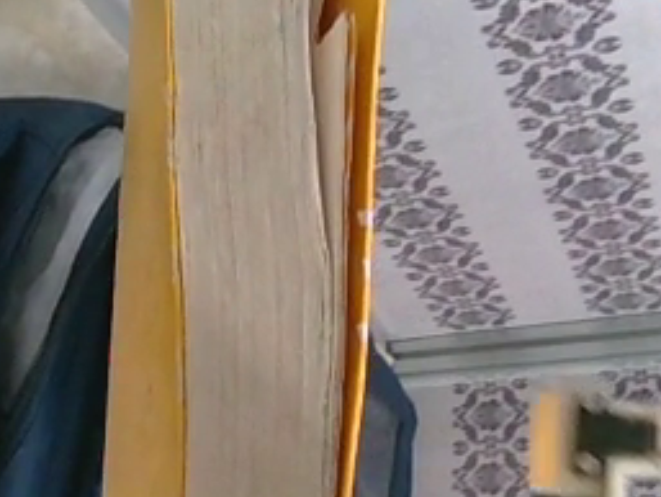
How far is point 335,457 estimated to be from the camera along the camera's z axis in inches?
3.21

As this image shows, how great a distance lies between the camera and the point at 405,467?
26.60 inches

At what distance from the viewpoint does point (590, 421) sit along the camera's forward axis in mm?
302

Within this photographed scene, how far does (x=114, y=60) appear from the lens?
545 millimetres

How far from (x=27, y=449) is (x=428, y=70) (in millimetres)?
383

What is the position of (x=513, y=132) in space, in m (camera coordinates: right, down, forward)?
(0.117, -0.073, 0.687)

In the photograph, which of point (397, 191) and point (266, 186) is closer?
point (266, 186)

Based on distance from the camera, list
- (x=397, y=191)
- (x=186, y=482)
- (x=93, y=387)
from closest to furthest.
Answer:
(x=186, y=482)
(x=93, y=387)
(x=397, y=191)

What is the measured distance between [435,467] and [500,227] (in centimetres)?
26.4

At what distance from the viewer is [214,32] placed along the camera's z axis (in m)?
0.085

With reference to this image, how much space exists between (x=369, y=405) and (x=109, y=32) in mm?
266

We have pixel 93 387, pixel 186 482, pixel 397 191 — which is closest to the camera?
pixel 186 482

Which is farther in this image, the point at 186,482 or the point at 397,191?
the point at 397,191

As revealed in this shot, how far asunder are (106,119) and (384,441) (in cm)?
29.7

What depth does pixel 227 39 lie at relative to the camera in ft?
0.280

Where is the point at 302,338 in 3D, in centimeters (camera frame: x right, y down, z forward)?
(-0.2, 0.7, 8.3)

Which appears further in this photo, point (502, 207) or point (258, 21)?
point (502, 207)

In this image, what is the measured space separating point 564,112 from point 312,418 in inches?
24.01

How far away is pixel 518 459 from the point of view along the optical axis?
0.916m

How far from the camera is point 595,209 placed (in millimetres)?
762

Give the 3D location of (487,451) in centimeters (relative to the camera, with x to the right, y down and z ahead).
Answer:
(14.3, 18.7, 92.8)

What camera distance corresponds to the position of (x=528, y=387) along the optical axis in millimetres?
945

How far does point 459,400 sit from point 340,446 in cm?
89.8
